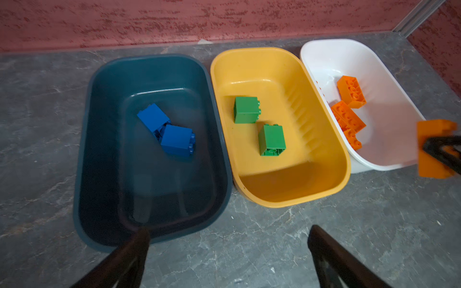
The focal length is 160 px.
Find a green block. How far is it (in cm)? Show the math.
Position in the image: (247, 111)
Opposite edges: (233, 110), (260, 110)
Size in pixels = 260 − 233 = 27 px
True size ≈ 4.5 cm
Depth = focal length × true size / size in pixels = 160 × 4.5 / 27 = 26.7 cm
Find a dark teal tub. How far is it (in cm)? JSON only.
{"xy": [138, 186], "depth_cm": 23.4}
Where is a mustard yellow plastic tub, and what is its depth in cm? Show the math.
Position in the image: (296, 177)
Opposite edges: (264, 47), (299, 203)
Size in pixels = √((299 − 264)² + (203 − 47)²) = 160 px
True size ≈ 24.7 cm
Depth = focal length × true size / size in pixels = 160 × 24.7 / 160 = 24.7 cm
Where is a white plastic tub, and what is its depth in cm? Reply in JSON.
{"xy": [333, 58], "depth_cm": 35.3}
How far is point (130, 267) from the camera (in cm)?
7.8
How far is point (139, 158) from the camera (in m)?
0.250
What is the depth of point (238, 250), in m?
0.221
